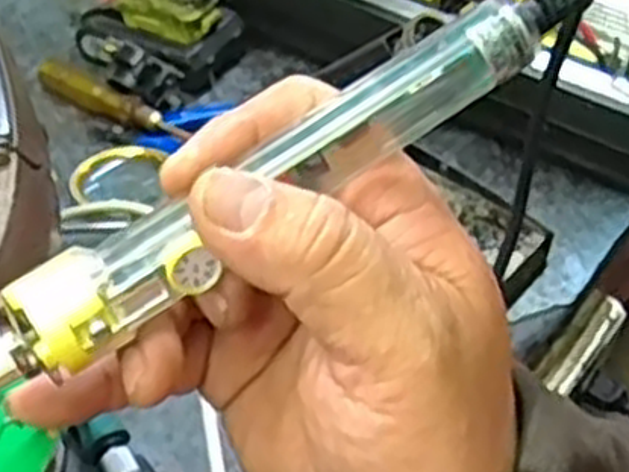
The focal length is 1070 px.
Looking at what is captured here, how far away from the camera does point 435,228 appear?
0.888 feet

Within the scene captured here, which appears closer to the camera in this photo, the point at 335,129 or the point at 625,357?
the point at 335,129

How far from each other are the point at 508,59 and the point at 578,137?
1.466ft

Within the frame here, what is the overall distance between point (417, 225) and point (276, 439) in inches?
2.91

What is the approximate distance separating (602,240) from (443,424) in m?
0.448

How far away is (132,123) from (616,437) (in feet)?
1.617

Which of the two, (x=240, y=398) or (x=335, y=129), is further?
(x=240, y=398)

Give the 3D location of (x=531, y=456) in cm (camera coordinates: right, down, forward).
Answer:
(5.4, 5.5, 26.7)

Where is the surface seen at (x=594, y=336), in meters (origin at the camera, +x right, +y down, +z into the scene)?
(0.172, 0.061, 0.646)

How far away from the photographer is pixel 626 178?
690 mm

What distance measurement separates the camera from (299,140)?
267 mm

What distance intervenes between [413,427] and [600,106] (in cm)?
47.3

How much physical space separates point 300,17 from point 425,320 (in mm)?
567

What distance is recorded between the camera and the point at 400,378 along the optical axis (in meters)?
0.248

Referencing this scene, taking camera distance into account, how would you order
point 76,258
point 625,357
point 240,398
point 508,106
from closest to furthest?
point 76,258
point 240,398
point 508,106
point 625,357

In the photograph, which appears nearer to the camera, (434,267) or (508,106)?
(434,267)

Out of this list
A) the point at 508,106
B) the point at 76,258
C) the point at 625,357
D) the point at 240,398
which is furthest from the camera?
the point at 625,357

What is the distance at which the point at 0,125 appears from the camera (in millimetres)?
338

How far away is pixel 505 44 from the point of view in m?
0.267

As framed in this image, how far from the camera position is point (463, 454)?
0.838 feet

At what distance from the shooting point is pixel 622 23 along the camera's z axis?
2.610 feet

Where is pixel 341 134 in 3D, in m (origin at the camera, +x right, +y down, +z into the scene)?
(0.007, -0.026, 0.269)

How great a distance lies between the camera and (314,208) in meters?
0.245
